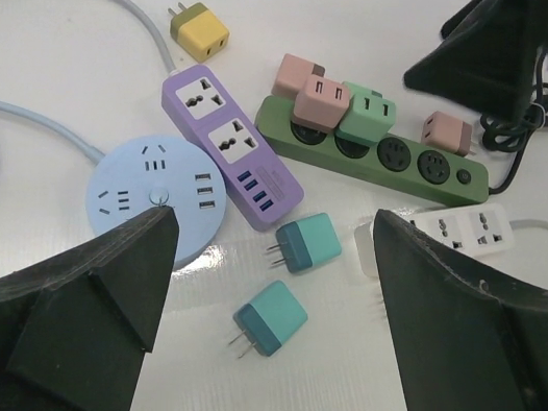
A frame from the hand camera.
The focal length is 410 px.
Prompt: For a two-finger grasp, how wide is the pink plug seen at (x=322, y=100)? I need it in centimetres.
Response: 4.3

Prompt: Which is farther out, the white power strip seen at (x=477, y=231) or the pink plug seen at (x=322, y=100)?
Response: white power strip

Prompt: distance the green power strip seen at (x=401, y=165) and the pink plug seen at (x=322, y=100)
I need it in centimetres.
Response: 11.3

